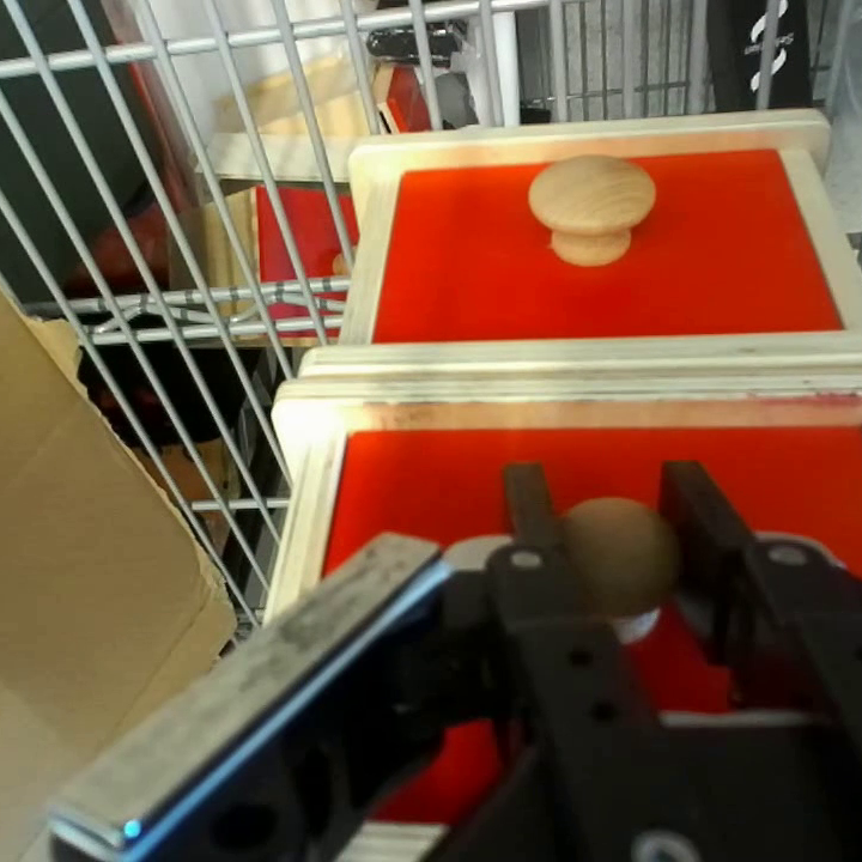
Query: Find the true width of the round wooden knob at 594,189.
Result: 3.1 centimetres
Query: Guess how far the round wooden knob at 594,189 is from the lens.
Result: 23.1 centimetres
